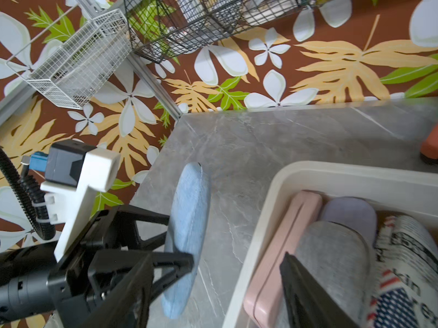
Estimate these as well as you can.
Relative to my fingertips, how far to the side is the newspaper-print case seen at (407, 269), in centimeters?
Just about 17.8 centimeters to the right.
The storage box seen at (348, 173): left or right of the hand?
Confirmed: right.
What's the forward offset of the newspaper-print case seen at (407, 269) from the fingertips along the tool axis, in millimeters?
49 millimeters from the fingertips.
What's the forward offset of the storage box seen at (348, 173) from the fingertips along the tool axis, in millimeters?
Still 122 millimeters.
